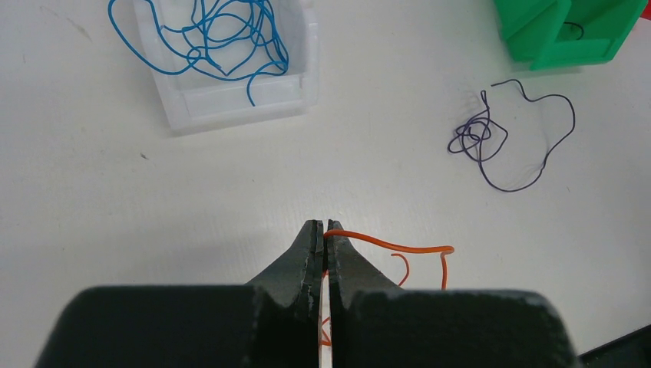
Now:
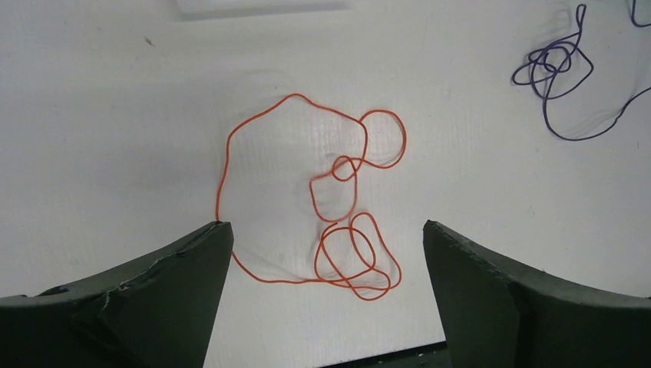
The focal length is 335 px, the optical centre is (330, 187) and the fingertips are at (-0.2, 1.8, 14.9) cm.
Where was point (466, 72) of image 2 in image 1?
[410, 148]
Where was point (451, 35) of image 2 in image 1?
[391, 123]
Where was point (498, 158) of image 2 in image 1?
[455, 215]
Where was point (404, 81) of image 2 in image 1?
[360, 162]
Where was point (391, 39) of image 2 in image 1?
[343, 132]
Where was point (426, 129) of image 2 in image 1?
[387, 198]
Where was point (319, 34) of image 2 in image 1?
[285, 135]
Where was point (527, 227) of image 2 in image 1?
[499, 274]
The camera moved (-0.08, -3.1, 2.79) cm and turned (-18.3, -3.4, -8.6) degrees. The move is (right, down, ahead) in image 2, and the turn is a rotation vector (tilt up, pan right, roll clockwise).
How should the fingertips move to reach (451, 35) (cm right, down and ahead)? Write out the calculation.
Match in image 1: (391, 123)
Lens distortion: small, but the parallax is too slight for a reliable depth
Depth: about 26.1 cm
Right of the camera: about 9.5 cm
Down from the camera: about -12.0 cm
Offset = (right, down, depth) - fingertips = (9.5, -12.0, 26.1) - (-0.2, 1.8, 14.9) = (9.7, -13.8, 11.2) cm
Between the fingers? no
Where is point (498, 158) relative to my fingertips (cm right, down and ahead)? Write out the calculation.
Match in image 1: (455, 215)
Lens distortion: small
Corrected for the turn = (455, 215) rotated by (18.3, 3.4, 8.6) degrees = (483, 127)
Shift in y = 127 - 158 = -31 px
Pixels from centre = 127 - 187 = -60 px
Depth = (focal length * move down - pixels from centre * move ahead) / shift = (335 * (-3.1) - (-60) * 2.79) / (-31) = (-1038.5 - (-167.4)) / (-31) = -871.1 / (-31) = 28.1 cm
Right of the camera: about 14.2 cm
Down from the camera: about -2.5 cm
Offset = (right, down, depth) - fingertips = (14.2, -2.5, 28.1) - (-0.2, 1.8, 14.9) = (14.4, -4.3, 13.2) cm
Between the fingers? no
